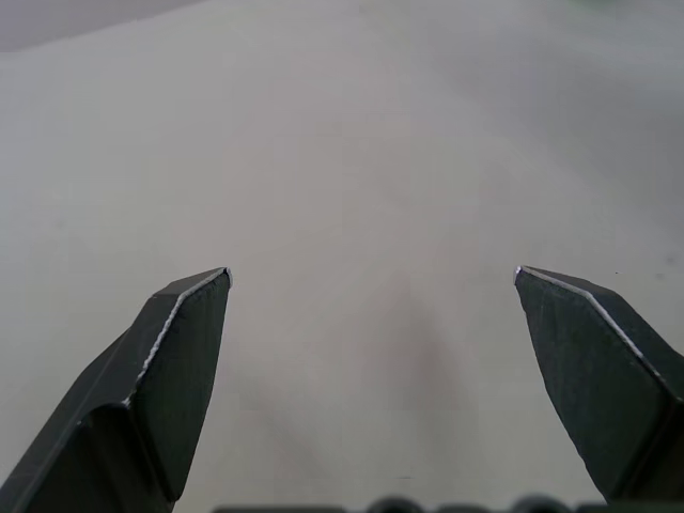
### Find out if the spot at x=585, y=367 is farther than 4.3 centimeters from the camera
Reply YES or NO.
YES.

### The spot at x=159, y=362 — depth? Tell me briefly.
About 6.3 centimeters.

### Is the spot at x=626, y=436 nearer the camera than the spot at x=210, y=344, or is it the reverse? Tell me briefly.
Looks like the spot at x=626, y=436.

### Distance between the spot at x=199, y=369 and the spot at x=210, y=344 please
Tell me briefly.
Looks like 0.8 centimeters.

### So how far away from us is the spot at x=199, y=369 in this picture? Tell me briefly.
Maybe 7.8 centimeters.

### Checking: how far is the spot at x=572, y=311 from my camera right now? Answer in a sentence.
The spot at x=572, y=311 sits about 7.7 centimeters away.

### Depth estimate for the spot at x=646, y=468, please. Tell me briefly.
Maybe 6.1 centimeters.

